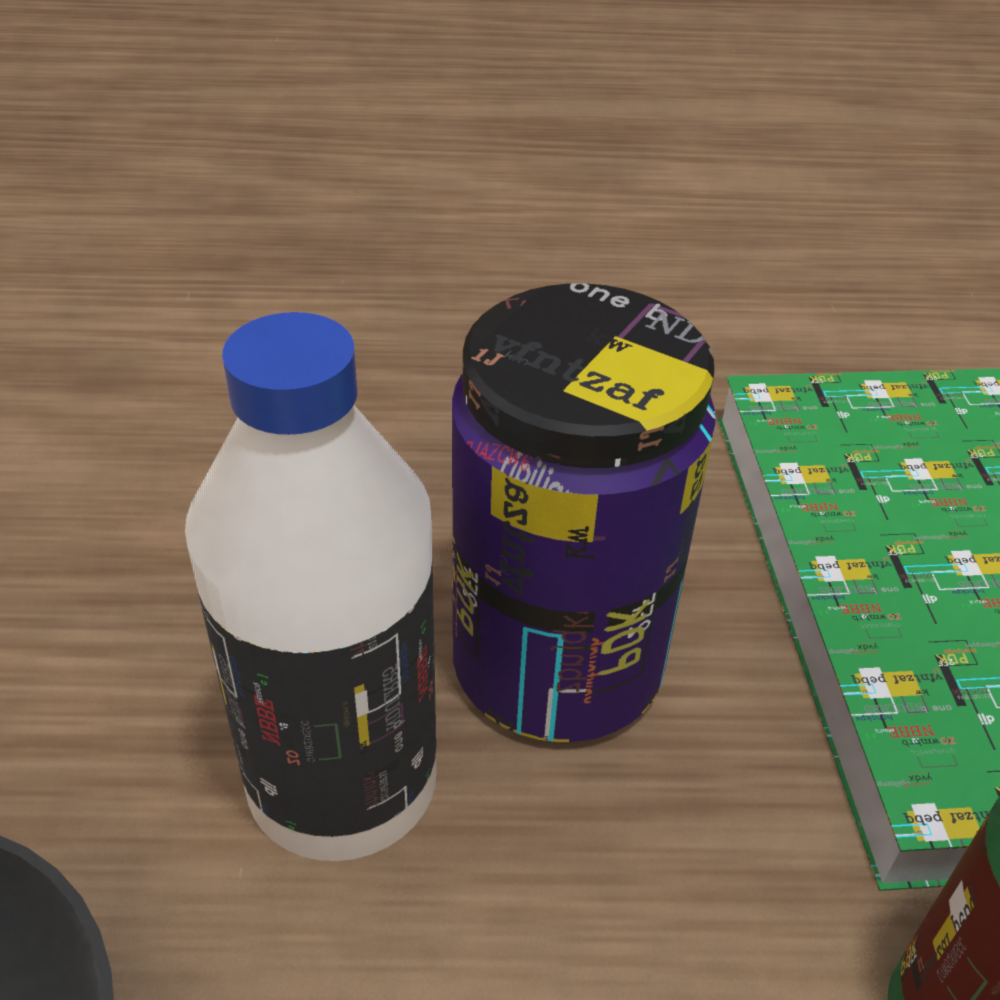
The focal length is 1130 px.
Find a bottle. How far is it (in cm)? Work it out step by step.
Location: (317, 597)
Edges: (202, 611), (431, 559)
Size in pixels = √((431 - 202)² + (611 - 559)²) = 235 px
Physical size ≈ 6.1 cm
Depth = focal length × physical size / size in pixels = 1130 × 6.1 / 235 = 29.3 cm
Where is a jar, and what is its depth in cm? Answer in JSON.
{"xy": [574, 504], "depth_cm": 30.8}
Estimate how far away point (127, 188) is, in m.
0.66
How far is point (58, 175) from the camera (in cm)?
67.2
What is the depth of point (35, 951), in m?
0.32
